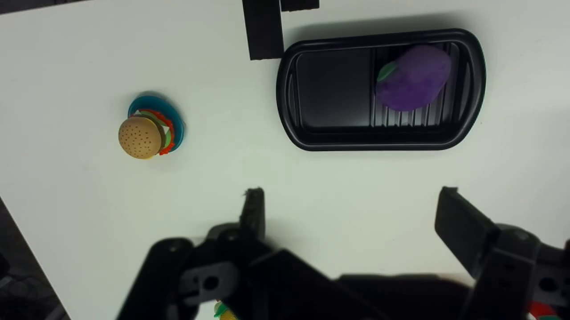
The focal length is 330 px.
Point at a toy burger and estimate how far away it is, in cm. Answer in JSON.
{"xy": [140, 138], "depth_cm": 49.4}
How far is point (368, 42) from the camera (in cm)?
40.2
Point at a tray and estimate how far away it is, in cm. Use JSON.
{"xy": [333, 88], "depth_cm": 46.3}
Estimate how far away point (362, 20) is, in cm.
41.8
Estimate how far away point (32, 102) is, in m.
0.573
